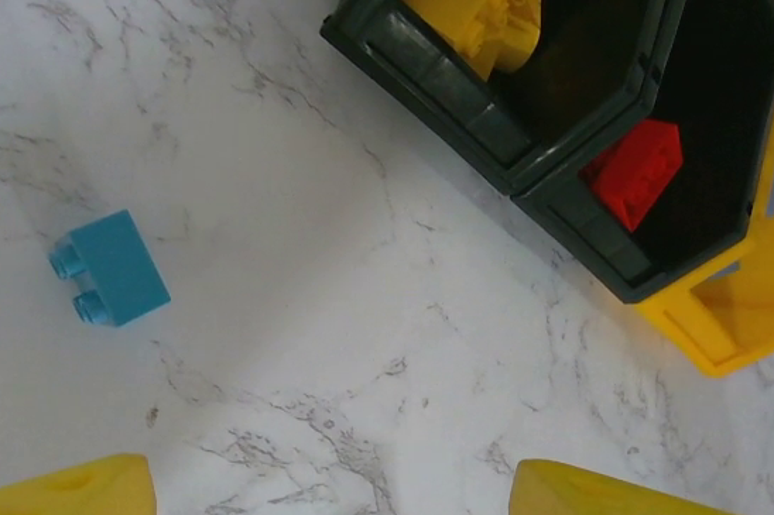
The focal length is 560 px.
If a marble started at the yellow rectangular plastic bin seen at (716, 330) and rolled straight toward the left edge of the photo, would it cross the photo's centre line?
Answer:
yes
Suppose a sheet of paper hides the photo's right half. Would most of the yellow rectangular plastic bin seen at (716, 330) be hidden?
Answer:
yes
